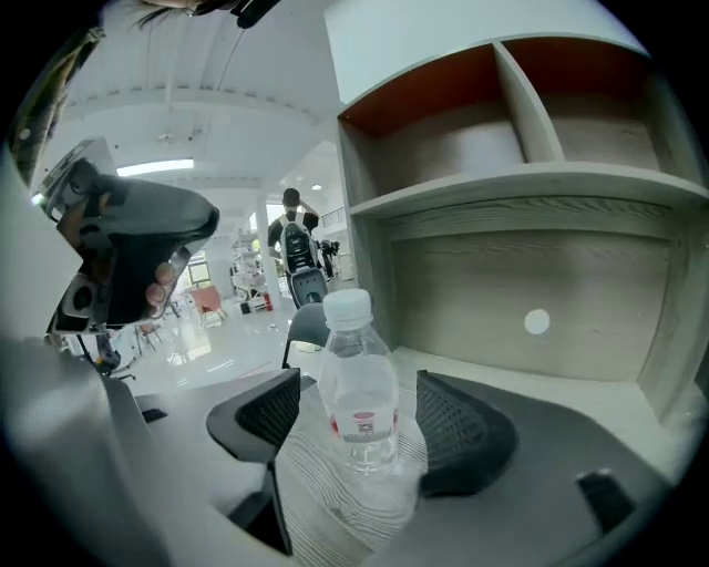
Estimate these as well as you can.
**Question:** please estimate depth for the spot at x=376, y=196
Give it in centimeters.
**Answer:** approximately 34.1 centimeters

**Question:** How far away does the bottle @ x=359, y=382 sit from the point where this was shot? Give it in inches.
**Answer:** approximately 4.1 inches

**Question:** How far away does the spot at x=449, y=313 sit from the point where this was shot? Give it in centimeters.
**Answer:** approximately 33.5 centimeters

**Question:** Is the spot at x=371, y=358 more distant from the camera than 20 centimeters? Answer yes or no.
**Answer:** no

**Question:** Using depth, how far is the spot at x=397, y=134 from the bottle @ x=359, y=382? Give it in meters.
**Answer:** approximately 0.471 meters

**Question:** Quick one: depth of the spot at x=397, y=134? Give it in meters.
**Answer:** approximately 0.298 meters

